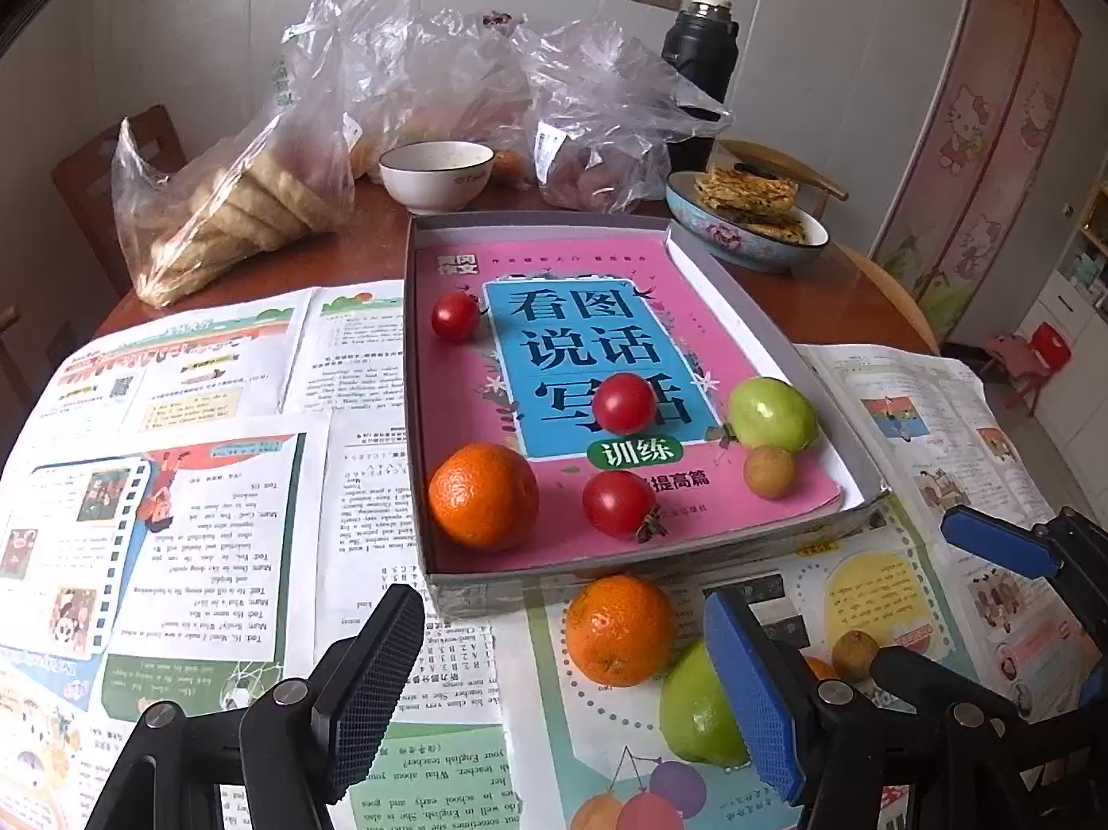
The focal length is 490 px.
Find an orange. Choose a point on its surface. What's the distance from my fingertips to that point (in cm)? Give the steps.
Where the fingertips would meet: at (568, 592), depth: about 13.1 cm
Orange: at (483, 496), depth: about 17.2 cm
Forward = object depth - fingertip depth = 17.2 - 13.1 = 4.1 cm
Right of the fingertips: about -3.0 cm
Down from the fingertips: about -2.3 cm
Straight-line distance = sqrt(forward^2 + right^2 + down^2) = sqrt(4.1^2 + (-3.0)^2 + (-2.3)^2) = 5.6 cm
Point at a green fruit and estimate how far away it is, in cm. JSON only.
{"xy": [695, 719], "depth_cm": 14.2}
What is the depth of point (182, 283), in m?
0.30
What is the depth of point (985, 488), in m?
0.29
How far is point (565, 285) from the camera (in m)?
0.34
